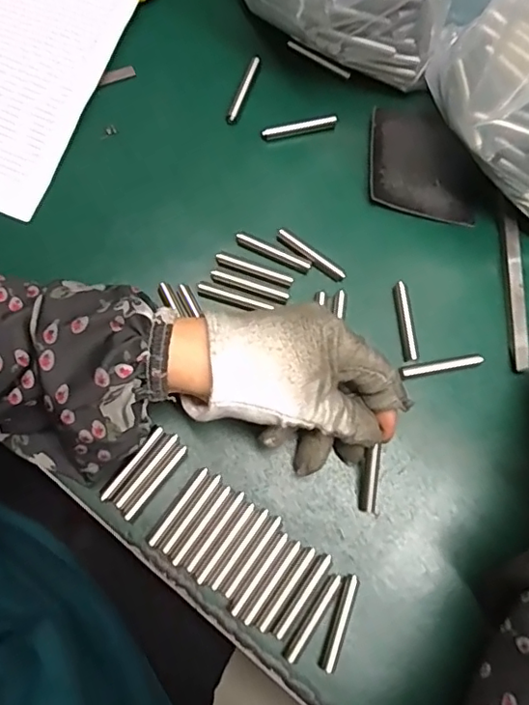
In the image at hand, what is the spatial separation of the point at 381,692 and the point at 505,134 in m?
0.292

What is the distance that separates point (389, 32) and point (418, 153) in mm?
72

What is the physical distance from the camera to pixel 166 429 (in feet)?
1.025

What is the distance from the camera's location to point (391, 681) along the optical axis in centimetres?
29.2

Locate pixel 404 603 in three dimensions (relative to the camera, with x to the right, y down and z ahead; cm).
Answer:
(7.5, 13.4, 30.1)

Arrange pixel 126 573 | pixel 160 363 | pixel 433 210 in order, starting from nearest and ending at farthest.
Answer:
pixel 160 363
pixel 433 210
pixel 126 573

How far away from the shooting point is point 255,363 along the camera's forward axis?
259 millimetres

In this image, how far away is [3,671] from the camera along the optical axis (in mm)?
225

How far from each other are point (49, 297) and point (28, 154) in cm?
14.3

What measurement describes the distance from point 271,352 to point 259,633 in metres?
0.147

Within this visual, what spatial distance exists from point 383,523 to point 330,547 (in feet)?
0.106

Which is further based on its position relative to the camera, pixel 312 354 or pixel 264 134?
pixel 264 134

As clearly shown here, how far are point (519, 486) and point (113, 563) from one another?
30.0 cm

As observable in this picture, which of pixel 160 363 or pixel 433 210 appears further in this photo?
pixel 433 210

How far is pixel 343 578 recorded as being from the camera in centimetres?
30.0

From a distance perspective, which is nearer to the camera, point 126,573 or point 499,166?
point 499,166

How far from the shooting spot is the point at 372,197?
35.2cm

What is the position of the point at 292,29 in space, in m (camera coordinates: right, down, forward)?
(0.018, -0.204, 0.356)

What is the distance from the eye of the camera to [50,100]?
35.4 centimetres

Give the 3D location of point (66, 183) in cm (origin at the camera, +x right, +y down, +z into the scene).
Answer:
(-12.3, -10.5, 34.9)

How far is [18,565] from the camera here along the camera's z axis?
300mm

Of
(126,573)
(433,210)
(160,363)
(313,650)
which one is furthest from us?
(126,573)

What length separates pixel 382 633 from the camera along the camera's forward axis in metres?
0.298
